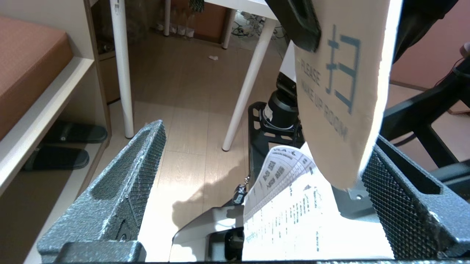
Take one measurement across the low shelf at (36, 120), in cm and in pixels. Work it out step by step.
Actual span: about 6.8 cm
Endpoints: (26, 113), (48, 129)
Span in the image = sqrt((48 - 26)^2 + (129 - 113)^2) = 27 px
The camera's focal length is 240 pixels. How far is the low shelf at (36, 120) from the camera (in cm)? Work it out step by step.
Depth = focal length * actual span / span in the image = 240 * 6.8 / 27 = 60.4 cm
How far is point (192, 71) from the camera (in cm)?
158.3
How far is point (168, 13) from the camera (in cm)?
168.0
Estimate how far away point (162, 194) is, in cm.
97.1
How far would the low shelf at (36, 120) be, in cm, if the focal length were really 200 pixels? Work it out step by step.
Depth = focal length * actual span / span in the image = 200 * 6.8 / 27 = 50.4 cm
